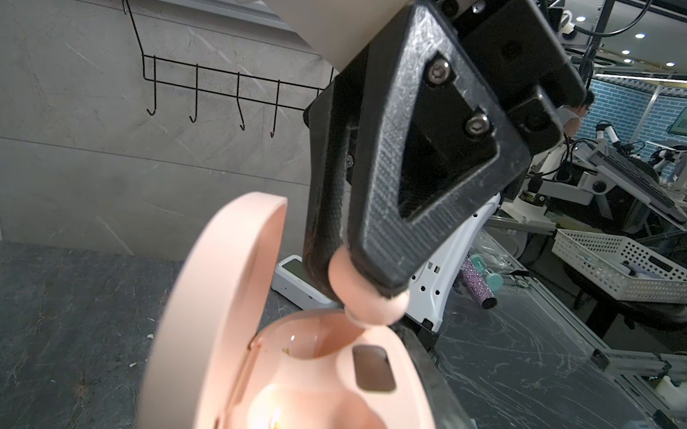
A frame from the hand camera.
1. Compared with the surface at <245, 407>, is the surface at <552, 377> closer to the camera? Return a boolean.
false
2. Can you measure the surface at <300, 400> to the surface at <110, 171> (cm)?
71.5 cm
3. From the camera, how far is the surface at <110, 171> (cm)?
59.3 cm
